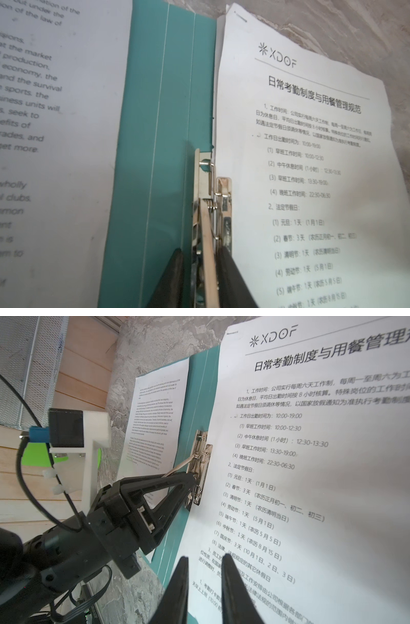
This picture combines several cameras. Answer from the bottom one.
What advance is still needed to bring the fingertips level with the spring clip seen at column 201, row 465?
126mm ahead.
